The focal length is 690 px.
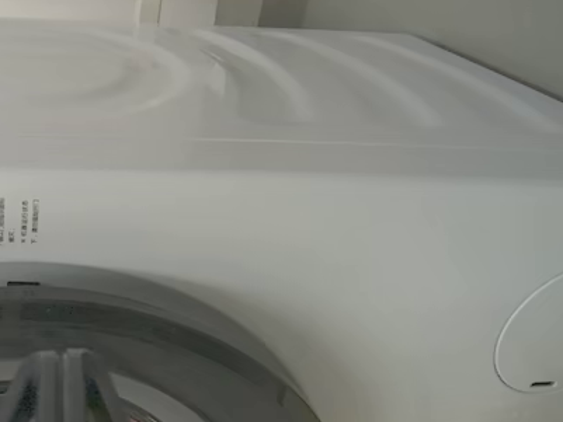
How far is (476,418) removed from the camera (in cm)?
55.1

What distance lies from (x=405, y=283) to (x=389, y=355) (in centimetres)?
5.7

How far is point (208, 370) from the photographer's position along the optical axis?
0.404 m

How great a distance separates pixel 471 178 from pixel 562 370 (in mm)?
181

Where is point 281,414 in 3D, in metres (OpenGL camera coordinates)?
(0.000, -0.123, -0.432)

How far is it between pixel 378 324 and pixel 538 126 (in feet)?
0.632

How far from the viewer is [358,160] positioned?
45.1 cm

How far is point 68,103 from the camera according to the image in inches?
18.20

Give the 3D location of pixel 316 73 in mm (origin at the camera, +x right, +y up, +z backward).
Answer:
(25, 115, -620)

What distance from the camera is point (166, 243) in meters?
0.403

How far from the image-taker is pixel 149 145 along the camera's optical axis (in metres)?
0.416

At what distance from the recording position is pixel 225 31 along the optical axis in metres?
0.726

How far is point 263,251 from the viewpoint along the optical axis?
0.426m

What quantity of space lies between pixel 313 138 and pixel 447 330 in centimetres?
15.3

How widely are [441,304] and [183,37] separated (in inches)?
13.97

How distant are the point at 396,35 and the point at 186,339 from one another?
51.2 centimetres

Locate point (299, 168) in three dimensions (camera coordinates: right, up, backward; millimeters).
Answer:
(9, 24, -423)

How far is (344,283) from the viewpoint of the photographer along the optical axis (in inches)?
17.97
